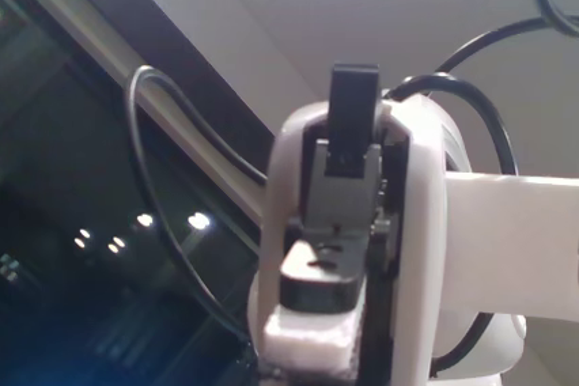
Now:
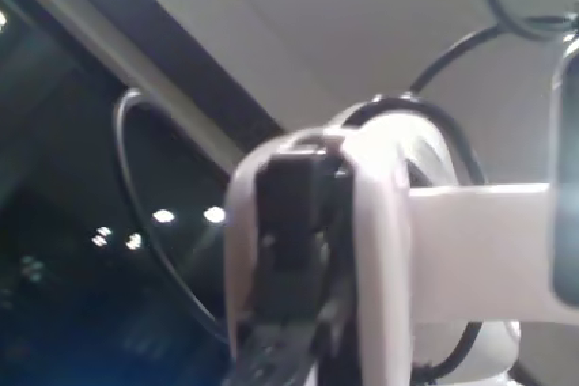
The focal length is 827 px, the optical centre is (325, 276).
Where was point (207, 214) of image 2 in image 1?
[191, 220]
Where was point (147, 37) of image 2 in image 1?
[140, 40]
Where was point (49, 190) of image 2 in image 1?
[32, 190]
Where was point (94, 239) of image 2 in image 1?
[76, 240]
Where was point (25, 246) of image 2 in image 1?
[3, 245]
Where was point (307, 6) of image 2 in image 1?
[303, 18]
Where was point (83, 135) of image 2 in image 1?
[69, 136]
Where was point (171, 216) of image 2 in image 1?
[153, 221]
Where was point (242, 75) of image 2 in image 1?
[234, 84]
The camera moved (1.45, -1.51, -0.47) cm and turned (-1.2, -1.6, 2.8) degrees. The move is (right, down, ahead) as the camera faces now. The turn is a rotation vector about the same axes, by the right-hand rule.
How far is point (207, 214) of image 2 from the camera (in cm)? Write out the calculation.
Same point in image 1: (191, 220)
Lens distortion: small
Without the rotation = (191, 220) rotated by (1.2, 1.6, -2.8) degrees = (211, 209)
Disparity in y = 209 − 214 = -5 px, too small to triangulate
Estimated depth ≈ 329.7 cm
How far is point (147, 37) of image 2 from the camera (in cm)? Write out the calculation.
Same point in image 1: (140, 40)
Lens distortion: small
Without the rotation = (140, 40) rotated by (1.2, 1.6, -2.8) degrees = (151, 31)
Disparity in y = 31 − 37 = -6 px, too small to triangulate
Estimated depth ≈ 240.9 cm
